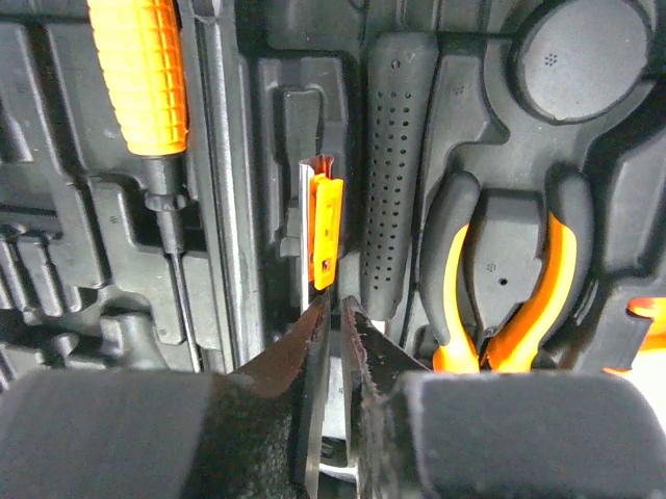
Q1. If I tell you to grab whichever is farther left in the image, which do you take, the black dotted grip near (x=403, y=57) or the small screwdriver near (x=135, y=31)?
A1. The small screwdriver.

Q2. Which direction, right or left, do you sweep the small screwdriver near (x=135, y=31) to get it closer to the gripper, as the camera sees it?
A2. Right.

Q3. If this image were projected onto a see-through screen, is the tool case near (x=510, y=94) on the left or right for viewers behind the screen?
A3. Left.

